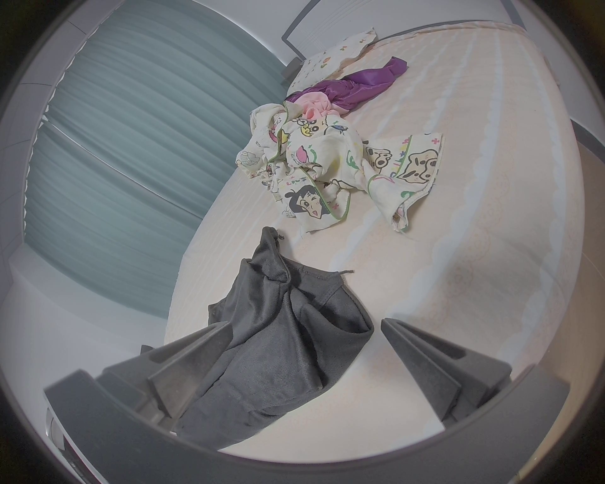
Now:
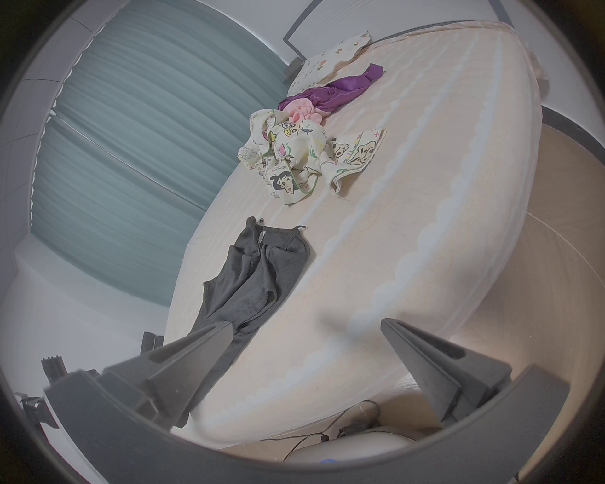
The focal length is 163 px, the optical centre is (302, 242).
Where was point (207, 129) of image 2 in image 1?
[202, 133]
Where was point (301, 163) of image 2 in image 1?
[329, 173]
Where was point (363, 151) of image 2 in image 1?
[419, 163]
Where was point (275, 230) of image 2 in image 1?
[299, 267]
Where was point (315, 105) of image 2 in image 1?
[331, 100]
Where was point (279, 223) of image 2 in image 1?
[301, 257]
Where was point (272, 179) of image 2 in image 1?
[289, 196]
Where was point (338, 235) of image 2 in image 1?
[409, 298]
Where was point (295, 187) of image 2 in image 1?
[324, 210]
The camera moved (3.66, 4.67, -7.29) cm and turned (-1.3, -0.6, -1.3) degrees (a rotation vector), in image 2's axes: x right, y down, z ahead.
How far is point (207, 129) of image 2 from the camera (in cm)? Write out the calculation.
In image 1: (202, 133)
Lens distortion: too large to triangulate
Depth ≈ 118.4 cm
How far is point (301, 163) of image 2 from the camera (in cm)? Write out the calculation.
In image 1: (329, 173)
Lens distortion: small
With the camera's turn undone = (329, 173) rotated by (1.3, 0.6, 1.3) degrees = (333, 169)
Parallax in x = 333 - 301 = 32 px
Pixels from centre = 333 - 302 = 31 px
Depth = (focal length × move right - pixels from centre × move ahead) / parallax = (163 × 3.66 - 31 × (-7.29)) / 32 = (596.58 - (-225.99)) / 32 = 822.57 / 32 = 25.7 cm
